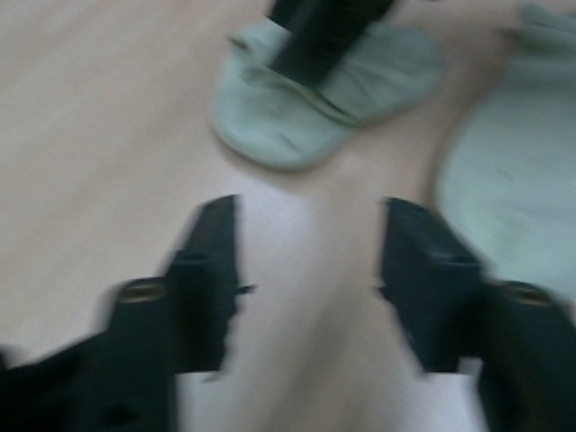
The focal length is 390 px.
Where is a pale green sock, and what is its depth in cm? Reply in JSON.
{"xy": [285, 123], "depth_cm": 19.5}
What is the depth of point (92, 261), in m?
0.168
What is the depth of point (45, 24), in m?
0.264
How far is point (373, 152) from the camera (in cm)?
18.2
